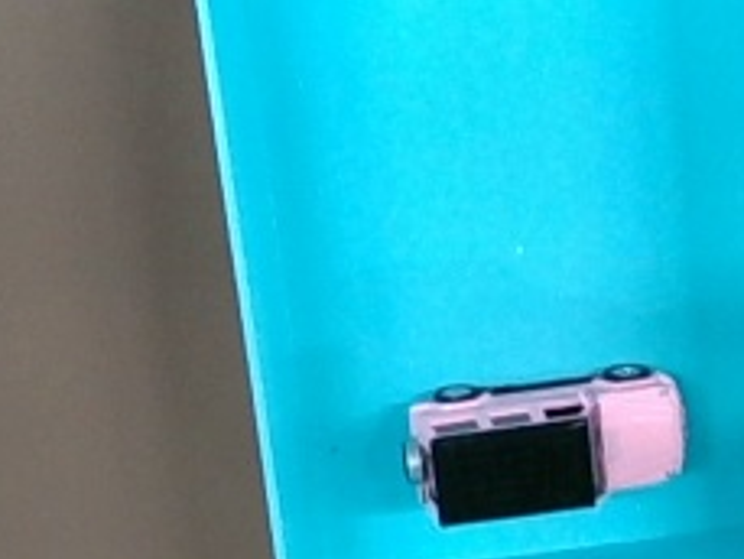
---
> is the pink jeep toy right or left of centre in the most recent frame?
Right
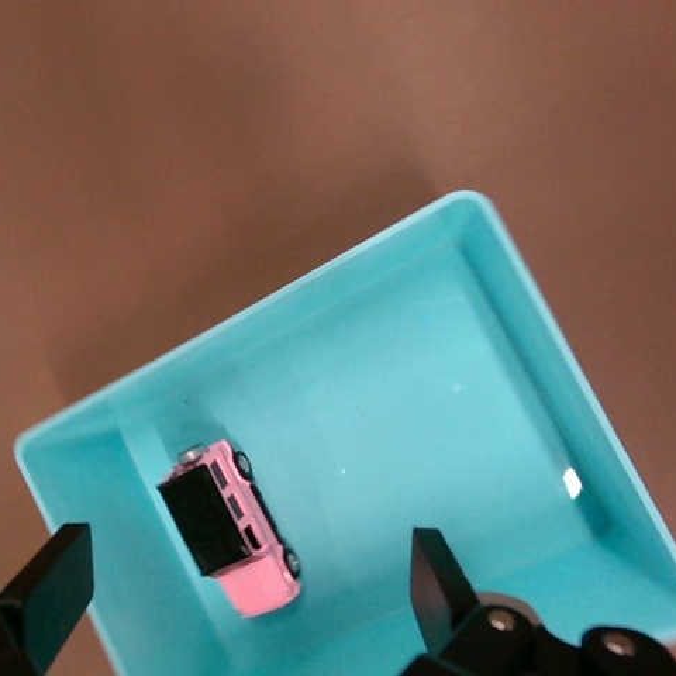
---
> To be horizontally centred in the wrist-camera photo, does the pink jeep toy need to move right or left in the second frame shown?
Right
